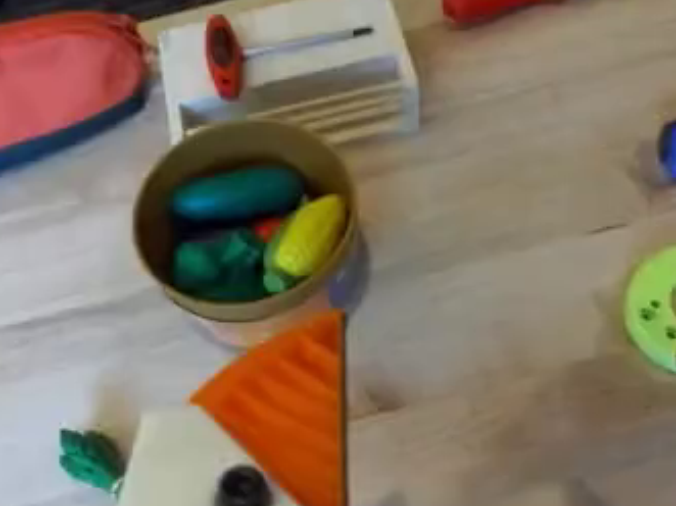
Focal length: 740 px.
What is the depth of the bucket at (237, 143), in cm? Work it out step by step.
Actual size: about 14.6 cm
Edge pixels: (147, 270), (351, 186)
Size in the image = sqrt((351 - 147)^2 + (270 - 186)^2) = 221 px
Depth = focal length * actual size / size in the image = 740 * 14.6 / 221 = 48.9 cm
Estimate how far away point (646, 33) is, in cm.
65.2
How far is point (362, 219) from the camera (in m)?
0.587
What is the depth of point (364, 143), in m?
0.619
